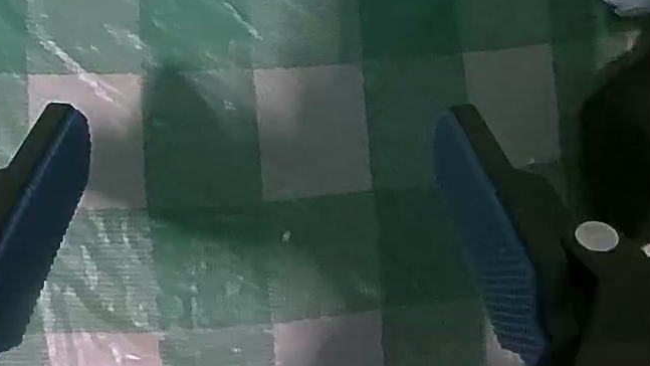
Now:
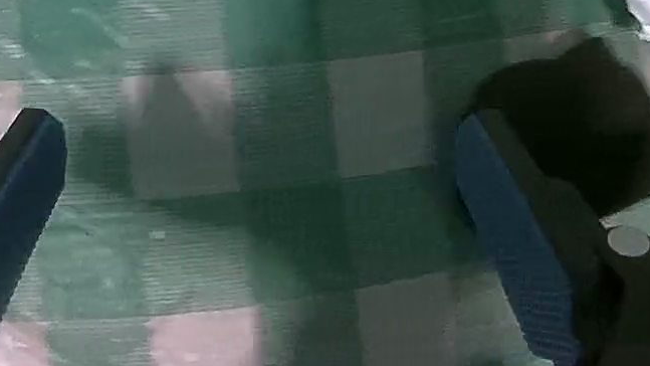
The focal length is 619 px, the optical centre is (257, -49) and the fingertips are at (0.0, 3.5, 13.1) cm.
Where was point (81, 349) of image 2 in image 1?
[198, 360]
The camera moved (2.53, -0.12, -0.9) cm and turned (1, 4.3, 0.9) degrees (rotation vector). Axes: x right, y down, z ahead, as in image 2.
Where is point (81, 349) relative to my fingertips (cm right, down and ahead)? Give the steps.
In image 1: (198, 360)
Lens distortion: too large to triangulate
Estimated depth ≈ 14.3 cm
Right of the camera ≈ -5.0 cm
Down from the camera ≈ 11.2 cm
Offset = (right, down, depth) - fingertips = (-5.0, 11.2, 14.3) - (0.0, 3.5, 13.1) = (-5.0, 7.7, 1.2) cm
Would the fingertips close on that exact spot? no
